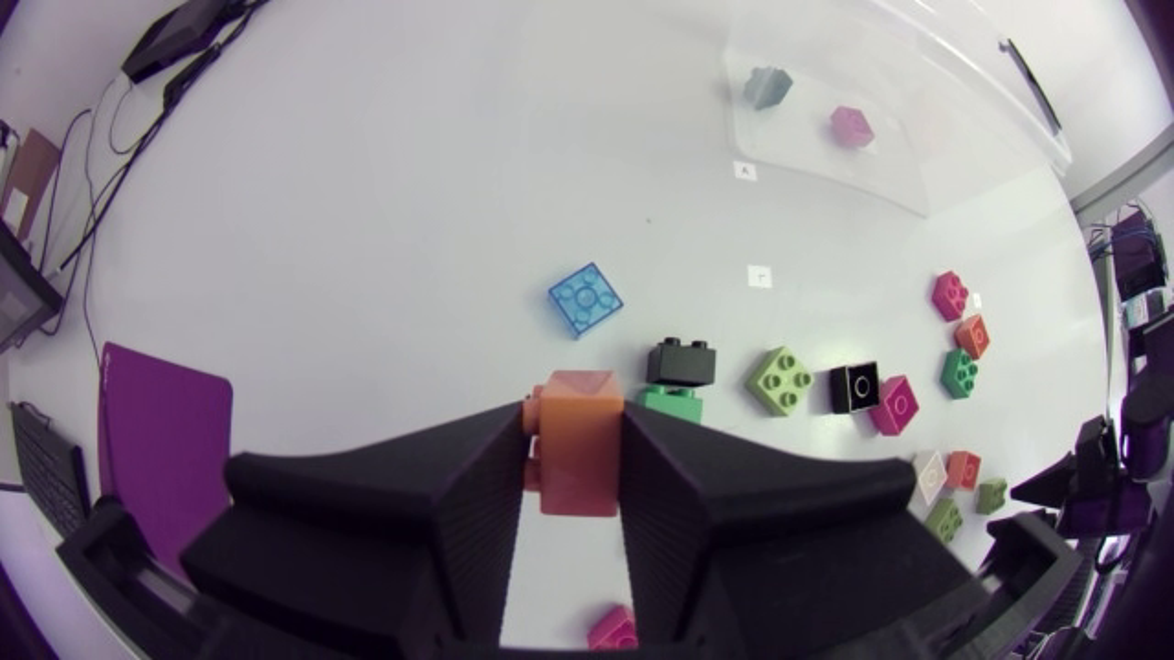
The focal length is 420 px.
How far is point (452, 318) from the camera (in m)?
0.247
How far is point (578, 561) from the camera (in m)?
0.210
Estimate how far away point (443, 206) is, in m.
0.267
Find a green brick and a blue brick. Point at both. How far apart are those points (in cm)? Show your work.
Green brick: pixel (780, 378), depth ~ 22.1 cm
Blue brick: pixel (584, 296), depth ~ 23.4 cm
Difference across the image ~ 12.6 cm
Depth difference = 23.4 - 22.1 = 1.3 cm
Total distance = sqrt(difference across the image**2 + depth difference**2) = sqrt(12.6**2 + 1.3**2) = 12.7 cm
